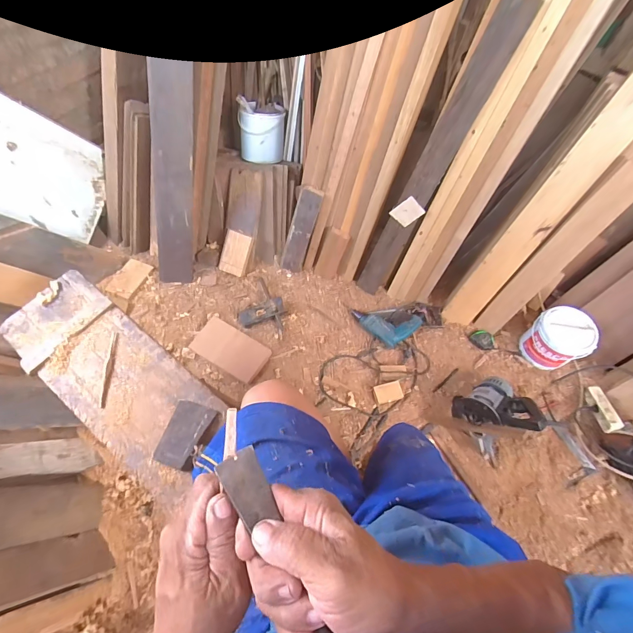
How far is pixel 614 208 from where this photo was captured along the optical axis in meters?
0.93

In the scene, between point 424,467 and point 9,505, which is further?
point 9,505

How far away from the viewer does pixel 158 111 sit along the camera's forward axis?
1025 millimetres

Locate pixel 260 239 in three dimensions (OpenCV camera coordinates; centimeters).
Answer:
(-23.4, -32.1, 146.1)

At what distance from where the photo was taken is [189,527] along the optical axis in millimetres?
258

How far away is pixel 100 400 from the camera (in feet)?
2.18

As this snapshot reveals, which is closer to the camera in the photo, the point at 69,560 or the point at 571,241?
the point at 69,560

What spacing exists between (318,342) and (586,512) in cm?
105.3

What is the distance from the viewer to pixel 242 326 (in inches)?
53.25

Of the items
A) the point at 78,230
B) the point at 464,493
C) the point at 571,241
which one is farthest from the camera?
the point at 78,230

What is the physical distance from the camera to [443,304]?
1.44 meters

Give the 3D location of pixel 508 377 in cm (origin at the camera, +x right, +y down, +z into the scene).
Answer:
(71.6, 22.7, 132.3)

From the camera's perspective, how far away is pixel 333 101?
1031mm

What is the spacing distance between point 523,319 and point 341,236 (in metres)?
0.81

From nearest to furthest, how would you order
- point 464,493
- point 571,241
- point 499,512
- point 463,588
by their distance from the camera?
point 463,588 < point 464,493 < point 571,241 < point 499,512

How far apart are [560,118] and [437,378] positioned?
96.5 centimetres

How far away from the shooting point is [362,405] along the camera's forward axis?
128.4cm

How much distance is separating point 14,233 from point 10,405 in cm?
53.4

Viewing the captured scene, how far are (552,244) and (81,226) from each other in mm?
1677

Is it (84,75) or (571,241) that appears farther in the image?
(84,75)

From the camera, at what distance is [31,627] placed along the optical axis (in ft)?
2.43

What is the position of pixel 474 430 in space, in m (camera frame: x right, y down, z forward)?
(0.517, 0.372, 1.165)

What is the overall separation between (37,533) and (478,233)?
163.9cm
